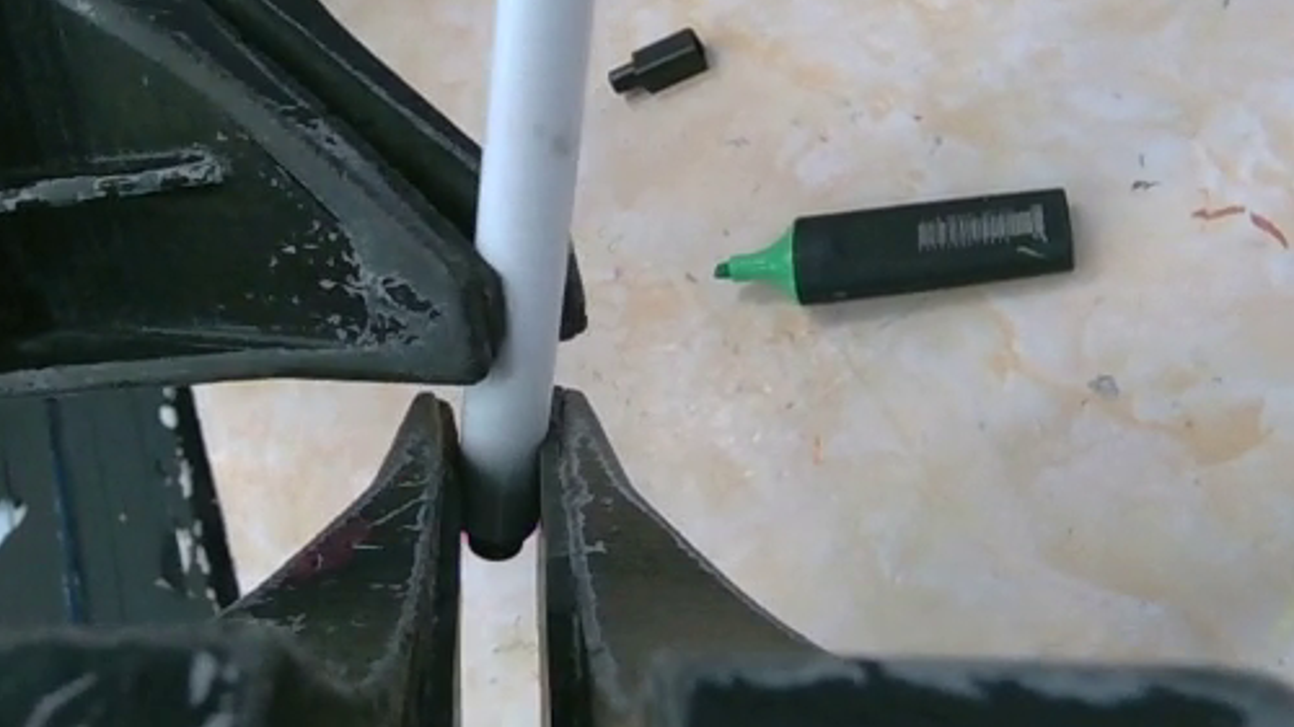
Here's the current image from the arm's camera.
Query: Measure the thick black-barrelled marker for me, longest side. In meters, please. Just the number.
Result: 0.097
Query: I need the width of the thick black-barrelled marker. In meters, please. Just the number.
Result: 0.025
